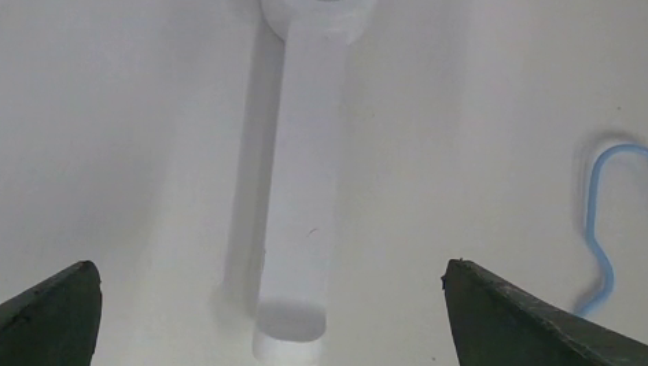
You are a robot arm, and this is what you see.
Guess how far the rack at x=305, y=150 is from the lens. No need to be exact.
Along the camera's viewing axis, the rack at x=305, y=150 is 27 centimetres out.
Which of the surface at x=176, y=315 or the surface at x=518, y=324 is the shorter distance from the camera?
For the surface at x=176, y=315 versus the surface at x=518, y=324, closer to the camera is the surface at x=518, y=324.
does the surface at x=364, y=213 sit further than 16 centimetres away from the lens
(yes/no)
yes
